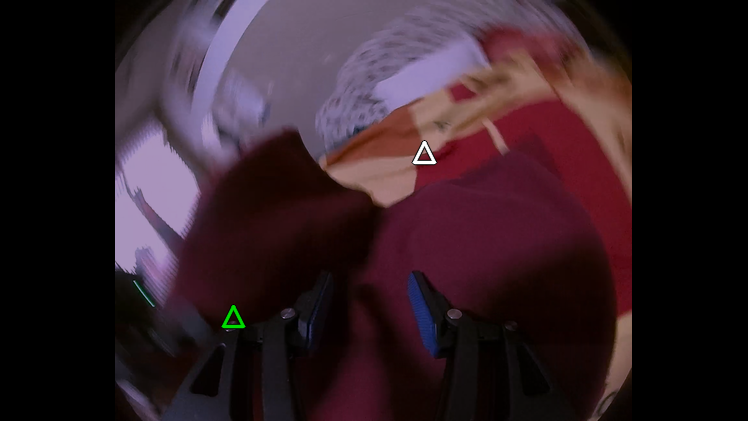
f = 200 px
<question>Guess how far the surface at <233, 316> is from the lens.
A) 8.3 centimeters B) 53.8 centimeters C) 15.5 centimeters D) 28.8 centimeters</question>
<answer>A</answer>
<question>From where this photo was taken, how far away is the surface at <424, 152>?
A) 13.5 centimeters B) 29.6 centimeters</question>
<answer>B</answer>
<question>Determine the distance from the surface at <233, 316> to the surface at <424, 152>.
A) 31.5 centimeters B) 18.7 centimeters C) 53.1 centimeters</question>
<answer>A</answer>
